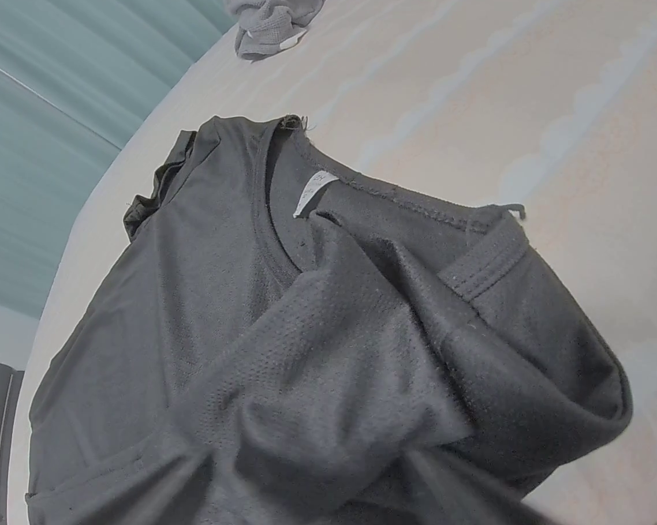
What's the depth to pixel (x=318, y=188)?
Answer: 16.0 cm
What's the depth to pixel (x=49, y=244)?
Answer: 145.1 cm
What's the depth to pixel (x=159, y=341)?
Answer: 18.6 cm
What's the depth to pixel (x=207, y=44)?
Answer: 120.0 cm
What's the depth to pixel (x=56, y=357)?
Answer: 32.4 cm
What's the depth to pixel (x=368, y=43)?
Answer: 23.4 cm
